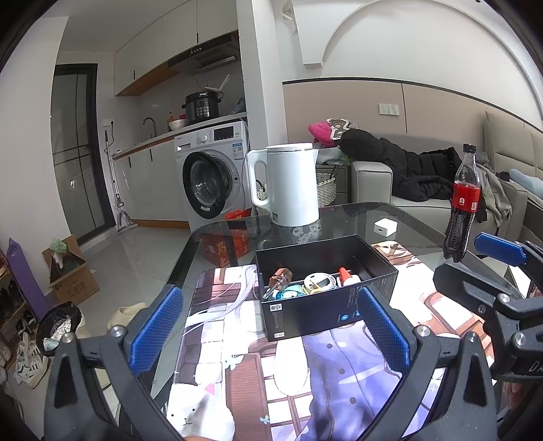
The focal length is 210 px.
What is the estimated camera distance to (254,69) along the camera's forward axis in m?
1.06

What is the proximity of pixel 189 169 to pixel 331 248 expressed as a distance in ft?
4.46

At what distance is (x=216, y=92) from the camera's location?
1.40m

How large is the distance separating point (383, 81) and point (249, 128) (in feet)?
4.02

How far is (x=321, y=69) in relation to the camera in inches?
54.63

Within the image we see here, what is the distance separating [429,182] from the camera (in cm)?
91.9

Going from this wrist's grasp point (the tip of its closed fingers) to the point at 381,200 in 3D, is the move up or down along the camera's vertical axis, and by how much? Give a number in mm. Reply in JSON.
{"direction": "up", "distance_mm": 161}

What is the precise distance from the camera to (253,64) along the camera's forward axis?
3.436 ft

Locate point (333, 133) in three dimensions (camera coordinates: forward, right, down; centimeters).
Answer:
(131.6, 44.1, -64.6)

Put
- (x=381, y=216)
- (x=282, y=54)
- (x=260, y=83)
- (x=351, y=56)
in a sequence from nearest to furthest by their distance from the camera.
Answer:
(x=381, y=216) < (x=260, y=83) < (x=351, y=56) < (x=282, y=54)

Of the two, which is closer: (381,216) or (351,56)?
(381,216)

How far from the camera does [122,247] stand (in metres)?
1.61

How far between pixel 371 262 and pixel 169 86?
264.3cm

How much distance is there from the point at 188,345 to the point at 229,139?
1.27 metres

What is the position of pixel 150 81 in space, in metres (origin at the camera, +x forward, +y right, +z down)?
(1.676, -1.380, -1.666)

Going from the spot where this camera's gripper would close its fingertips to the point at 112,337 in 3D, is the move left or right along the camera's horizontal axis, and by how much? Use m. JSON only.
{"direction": "left", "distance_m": 0.063}

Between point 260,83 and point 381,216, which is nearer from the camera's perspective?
point 381,216

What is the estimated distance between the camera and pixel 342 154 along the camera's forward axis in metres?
1.28

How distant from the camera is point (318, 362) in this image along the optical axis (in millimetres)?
201

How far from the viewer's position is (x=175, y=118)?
194.8cm

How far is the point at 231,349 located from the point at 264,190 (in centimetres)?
107.6

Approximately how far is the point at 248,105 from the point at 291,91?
62.0cm

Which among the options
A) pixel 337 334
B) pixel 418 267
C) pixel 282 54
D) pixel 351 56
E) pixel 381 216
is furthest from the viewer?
pixel 282 54

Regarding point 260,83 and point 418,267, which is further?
point 260,83

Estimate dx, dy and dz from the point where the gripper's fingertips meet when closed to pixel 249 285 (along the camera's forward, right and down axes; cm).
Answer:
(22.5, -3.6, 7.0)

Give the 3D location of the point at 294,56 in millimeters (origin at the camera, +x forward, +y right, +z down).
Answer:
(1394, 219, -1504)

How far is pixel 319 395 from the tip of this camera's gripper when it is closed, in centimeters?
15.5
